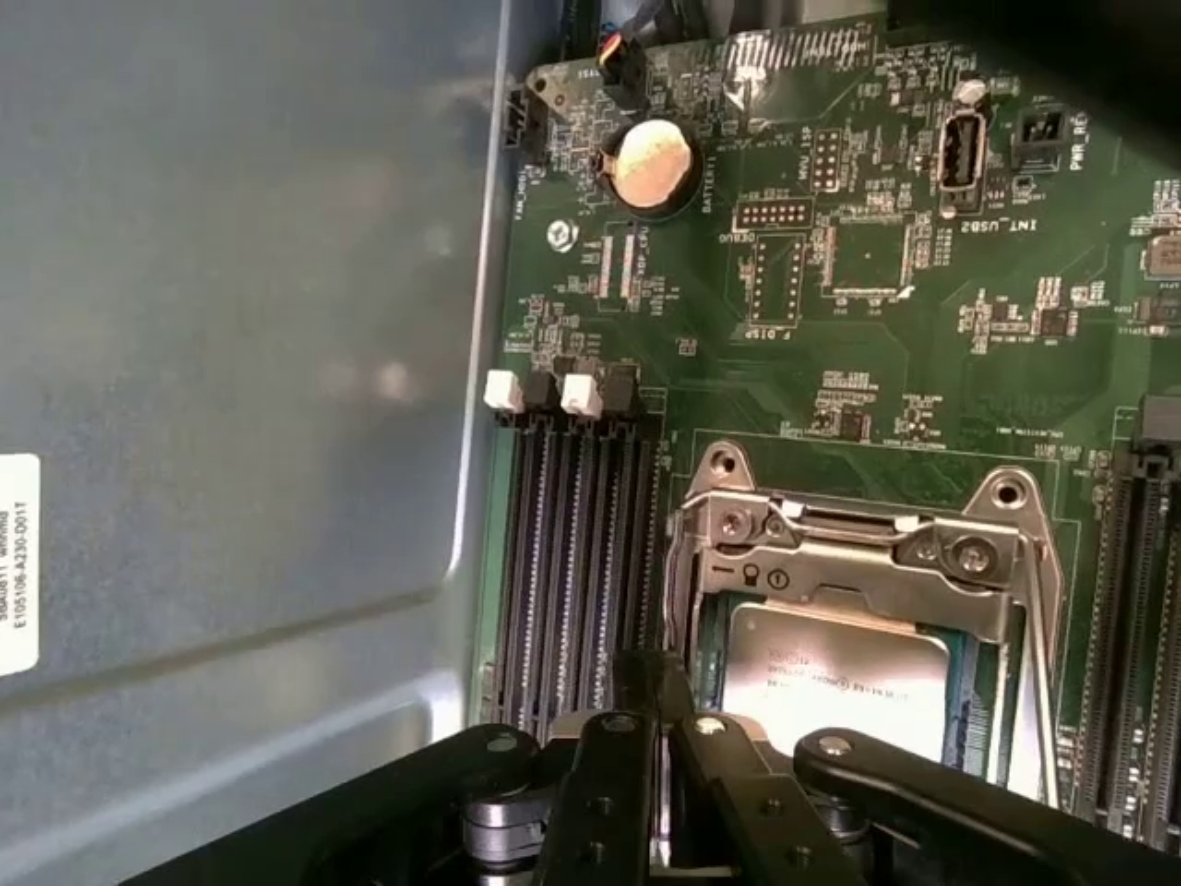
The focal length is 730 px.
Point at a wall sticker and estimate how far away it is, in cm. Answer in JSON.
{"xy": [15, 563], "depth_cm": 9.7}
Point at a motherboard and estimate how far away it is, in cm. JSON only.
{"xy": [868, 370], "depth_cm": 14.8}
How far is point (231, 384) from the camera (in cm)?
12.4
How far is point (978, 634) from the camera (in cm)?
13.2
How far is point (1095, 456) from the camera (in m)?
0.13
